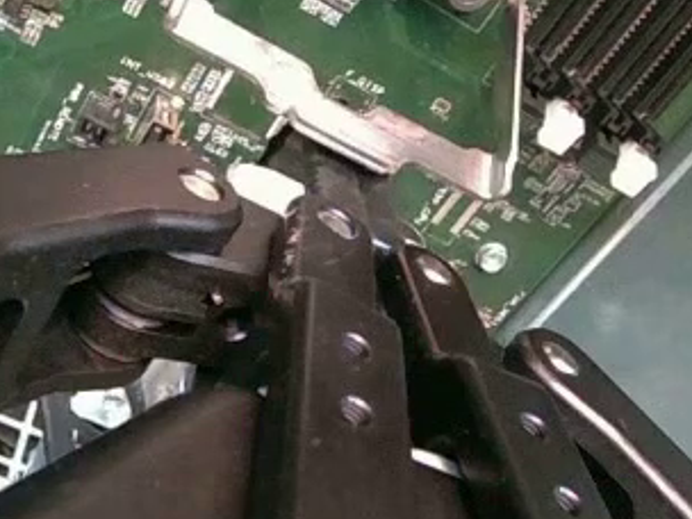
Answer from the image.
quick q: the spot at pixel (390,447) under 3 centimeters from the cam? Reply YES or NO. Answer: NO.
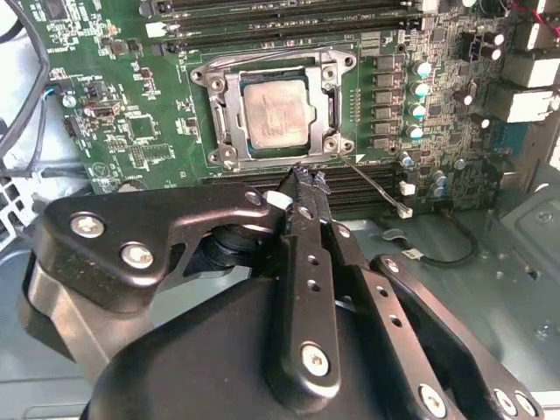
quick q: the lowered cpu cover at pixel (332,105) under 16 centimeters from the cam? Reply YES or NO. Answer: NO.
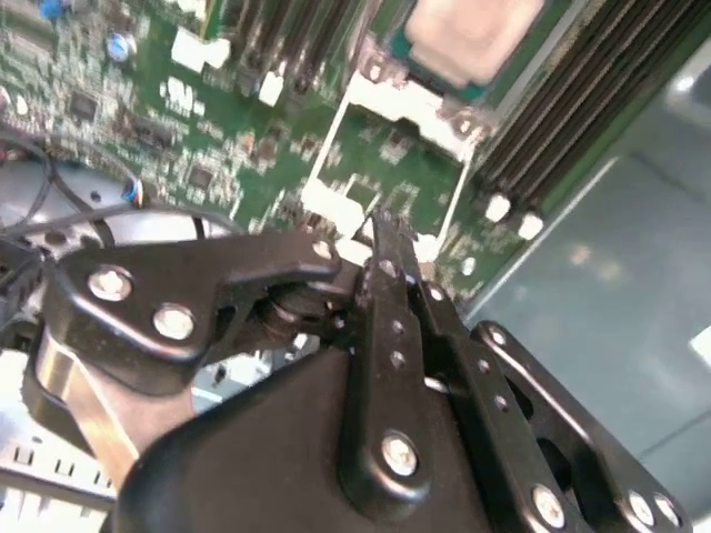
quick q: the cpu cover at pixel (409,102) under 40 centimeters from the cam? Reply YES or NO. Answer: YES.
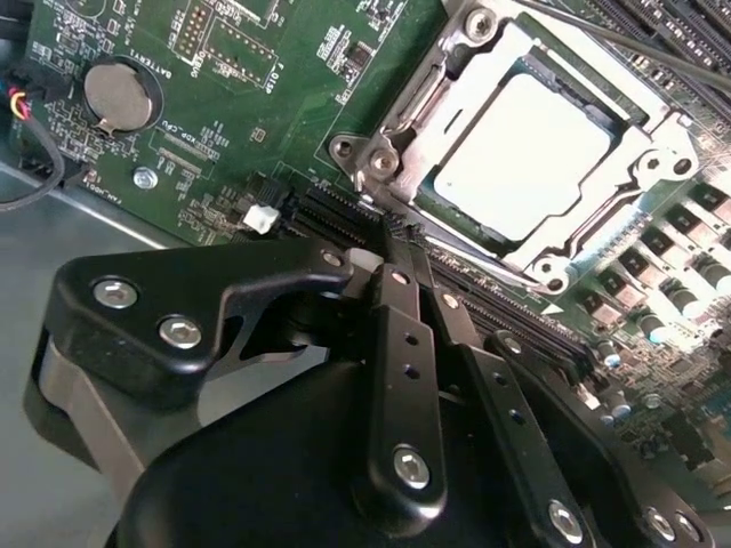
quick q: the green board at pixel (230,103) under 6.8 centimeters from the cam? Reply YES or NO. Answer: NO.
